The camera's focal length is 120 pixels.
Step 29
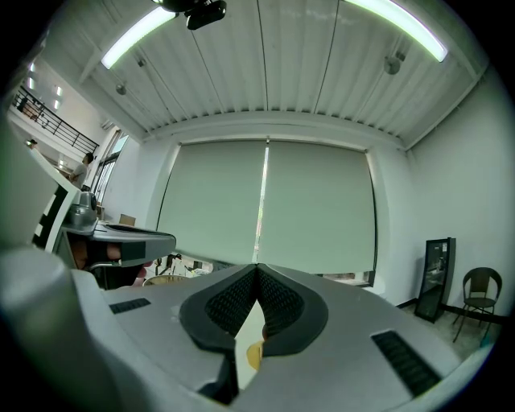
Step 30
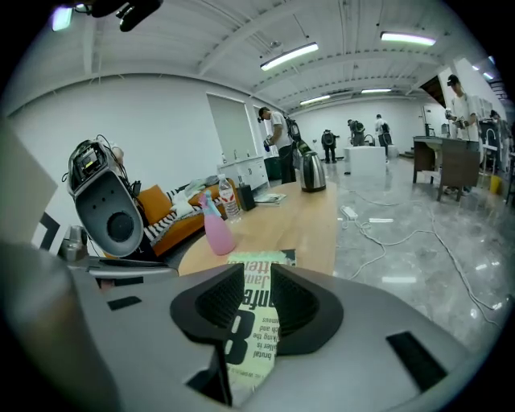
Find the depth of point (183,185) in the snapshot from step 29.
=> 6.1 ft
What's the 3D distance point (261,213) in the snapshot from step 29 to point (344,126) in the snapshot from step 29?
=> 6.2 ft
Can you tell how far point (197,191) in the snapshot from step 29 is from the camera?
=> 5.9 ft
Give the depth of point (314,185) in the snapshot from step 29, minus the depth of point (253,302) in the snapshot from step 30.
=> 4.6 ft
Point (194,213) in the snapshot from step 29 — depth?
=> 5.6 ft
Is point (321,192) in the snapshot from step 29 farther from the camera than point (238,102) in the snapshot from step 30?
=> no
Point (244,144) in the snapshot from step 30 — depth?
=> 9.8 ft
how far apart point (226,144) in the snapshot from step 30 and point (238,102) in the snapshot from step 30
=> 5.1 ft
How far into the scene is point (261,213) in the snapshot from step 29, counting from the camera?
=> 5.2 ft
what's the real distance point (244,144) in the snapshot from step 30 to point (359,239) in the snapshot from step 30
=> 10.2 ft
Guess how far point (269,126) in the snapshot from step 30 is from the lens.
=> 12.6 ft
